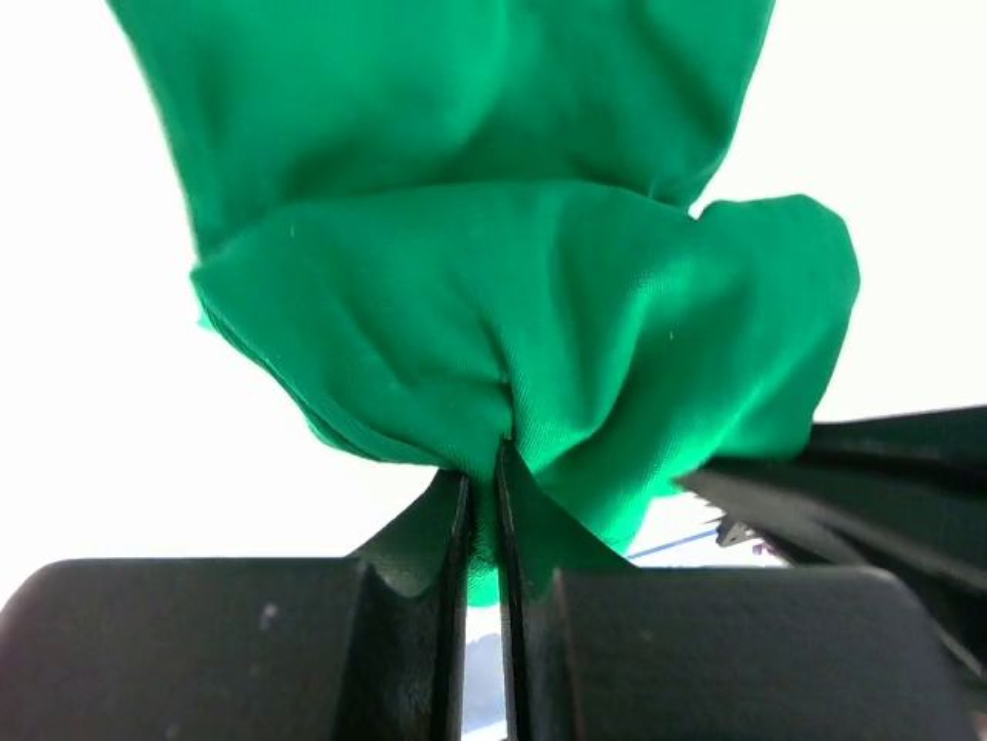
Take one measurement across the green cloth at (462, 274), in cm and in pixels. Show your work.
Physical size ≈ 15.0 cm
Opposite edges: (193, 274), (856, 274)
Size in pixels = 856 - 193 = 663 px
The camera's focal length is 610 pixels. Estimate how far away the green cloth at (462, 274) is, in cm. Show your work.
Distance = focal length * physical size / size in pixels = 610 * 15.0 / 663 = 13.8 cm
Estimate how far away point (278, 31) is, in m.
0.119
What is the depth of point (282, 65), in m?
0.124
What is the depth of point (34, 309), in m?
0.164
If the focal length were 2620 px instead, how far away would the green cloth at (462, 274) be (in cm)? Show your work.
Distance = focal length * physical size / size in pixels = 2620 * 15.0 / 663 = 59.3 cm
